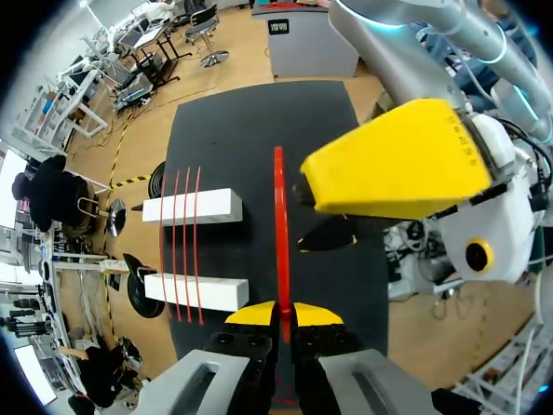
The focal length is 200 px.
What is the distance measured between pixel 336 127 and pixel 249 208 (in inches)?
15.33

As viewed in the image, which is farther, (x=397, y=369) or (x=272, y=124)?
(x=272, y=124)

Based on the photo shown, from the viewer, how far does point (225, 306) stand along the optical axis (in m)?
0.395

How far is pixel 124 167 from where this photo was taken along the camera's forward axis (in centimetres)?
163.0

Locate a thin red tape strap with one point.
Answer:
(280, 221)

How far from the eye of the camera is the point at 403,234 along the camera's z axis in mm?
1071

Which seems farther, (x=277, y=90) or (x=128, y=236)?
(x=128, y=236)

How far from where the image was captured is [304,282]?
19.63 inches

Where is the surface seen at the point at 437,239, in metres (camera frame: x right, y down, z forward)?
(1.051, 0.196, 0.966)

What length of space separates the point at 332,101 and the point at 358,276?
0.595 metres

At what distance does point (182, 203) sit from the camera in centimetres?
46.6

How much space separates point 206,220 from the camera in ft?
1.637

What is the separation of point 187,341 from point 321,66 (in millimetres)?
2112

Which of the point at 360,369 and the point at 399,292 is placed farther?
the point at 399,292

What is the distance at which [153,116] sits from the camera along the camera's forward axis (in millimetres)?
1738

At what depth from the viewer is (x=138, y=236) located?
143.5cm

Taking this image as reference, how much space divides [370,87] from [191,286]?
2.104m

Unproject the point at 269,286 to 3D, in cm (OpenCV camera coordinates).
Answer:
(-2.0, 21.2, 50.4)
